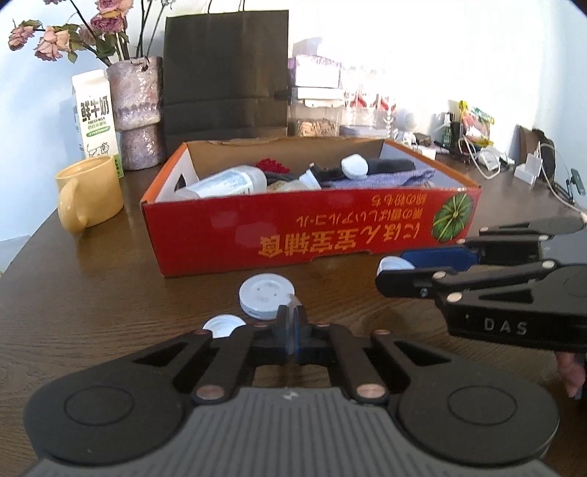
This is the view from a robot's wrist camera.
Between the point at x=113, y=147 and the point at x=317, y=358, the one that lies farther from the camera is the point at x=113, y=147.
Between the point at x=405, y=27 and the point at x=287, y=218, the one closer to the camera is the point at x=287, y=218.
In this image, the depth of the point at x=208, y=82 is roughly eighteen inches.
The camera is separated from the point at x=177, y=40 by sixteen inches.
